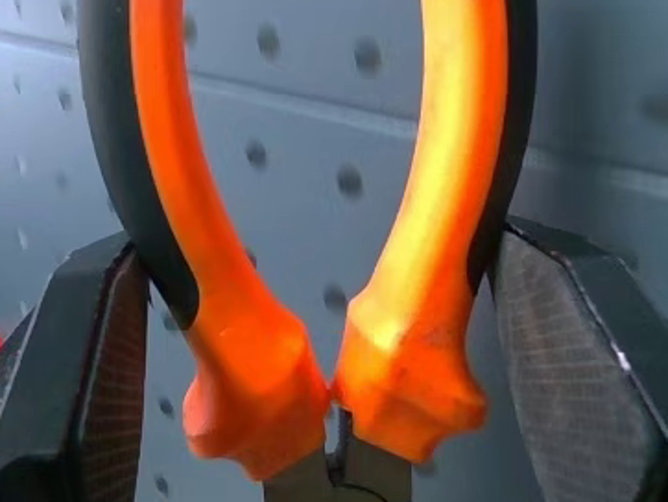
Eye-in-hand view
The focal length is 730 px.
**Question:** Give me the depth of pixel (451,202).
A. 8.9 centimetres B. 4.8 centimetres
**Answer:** A

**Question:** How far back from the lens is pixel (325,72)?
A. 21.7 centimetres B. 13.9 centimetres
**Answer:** B

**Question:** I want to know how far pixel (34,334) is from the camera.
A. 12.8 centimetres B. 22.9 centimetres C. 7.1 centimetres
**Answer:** C

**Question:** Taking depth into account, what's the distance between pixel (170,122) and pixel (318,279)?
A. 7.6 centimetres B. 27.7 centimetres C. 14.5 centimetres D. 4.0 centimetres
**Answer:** A

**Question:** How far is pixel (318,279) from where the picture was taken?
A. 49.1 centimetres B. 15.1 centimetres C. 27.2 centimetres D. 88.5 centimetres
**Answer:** B

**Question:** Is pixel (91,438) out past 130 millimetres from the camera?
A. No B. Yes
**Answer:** A

